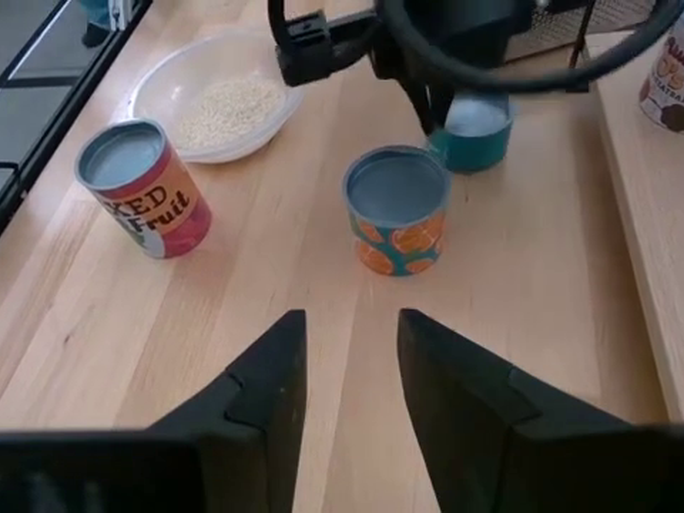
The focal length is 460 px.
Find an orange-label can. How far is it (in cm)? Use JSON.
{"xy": [396, 207], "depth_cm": 27.7}
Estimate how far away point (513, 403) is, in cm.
6.3
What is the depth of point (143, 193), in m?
0.30
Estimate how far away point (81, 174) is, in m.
0.30
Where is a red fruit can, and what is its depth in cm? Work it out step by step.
Location: (144, 185)
Edges: (101, 133), (200, 240)
Span in the image = √((200 - 101)² + (240 - 133)²) = 146 px
True span ≈ 10.1 cm
Distance from the camera = focal length × true span / span in the image = 460 × 10.1 / 146 = 31.8 cm
